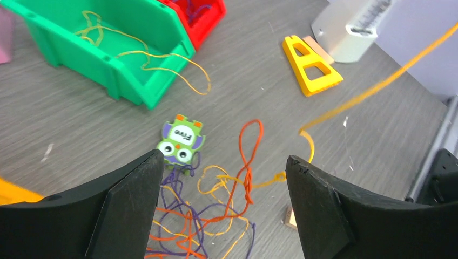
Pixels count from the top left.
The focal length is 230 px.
Taking the point where the gripper's fingers meet when closed as the origin, give the x, y, z location of the green toy in mm along the camera axes, x forward, y left, z up.
(144, 55, 2)
